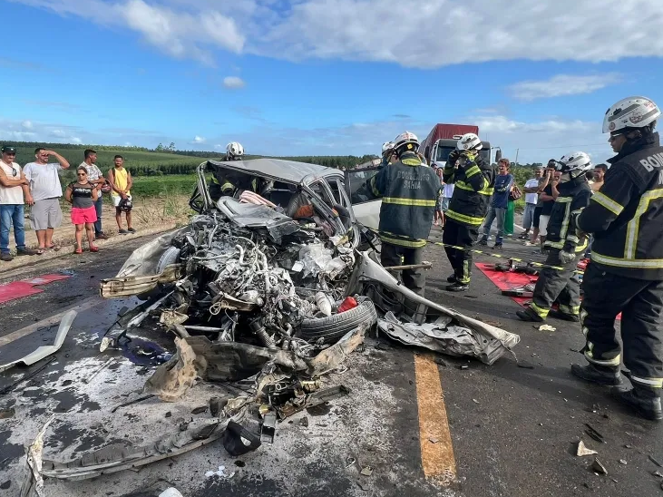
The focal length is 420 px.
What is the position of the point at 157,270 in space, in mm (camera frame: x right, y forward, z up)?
(-1508, 3647, -192)

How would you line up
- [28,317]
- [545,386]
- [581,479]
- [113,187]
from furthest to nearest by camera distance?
[113,187]
[28,317]
[545,386]
[581,479]

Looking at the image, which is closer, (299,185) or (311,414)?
(311,414)

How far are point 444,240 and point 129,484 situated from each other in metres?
4.86

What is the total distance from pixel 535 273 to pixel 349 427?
5386 mm

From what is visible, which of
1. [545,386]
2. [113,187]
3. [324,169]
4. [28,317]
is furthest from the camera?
[113,187]

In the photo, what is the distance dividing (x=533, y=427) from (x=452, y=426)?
1.74ft

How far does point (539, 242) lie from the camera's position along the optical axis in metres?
10.1

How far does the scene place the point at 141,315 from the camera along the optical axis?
3401 millimetres

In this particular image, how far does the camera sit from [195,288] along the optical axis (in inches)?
135

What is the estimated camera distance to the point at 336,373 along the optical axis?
321 centimetres

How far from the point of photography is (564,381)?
332 cm

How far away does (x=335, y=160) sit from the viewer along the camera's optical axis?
3770 centimetres

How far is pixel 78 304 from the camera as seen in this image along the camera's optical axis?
4577 millimetres

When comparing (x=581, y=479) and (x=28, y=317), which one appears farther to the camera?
(x=28, y=317)

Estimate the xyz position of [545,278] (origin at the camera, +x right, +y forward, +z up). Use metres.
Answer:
(2.35, 4.64, -0.33)

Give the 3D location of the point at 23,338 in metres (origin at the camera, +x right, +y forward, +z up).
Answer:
(-2.69, 3.67, -0.79)

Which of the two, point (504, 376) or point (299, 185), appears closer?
point (504, 376)

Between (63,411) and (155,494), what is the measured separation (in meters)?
1.05

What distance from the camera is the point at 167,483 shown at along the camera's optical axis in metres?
2.04

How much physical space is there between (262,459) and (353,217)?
326cm

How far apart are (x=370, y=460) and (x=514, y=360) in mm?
1893

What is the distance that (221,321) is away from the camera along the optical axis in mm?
3308
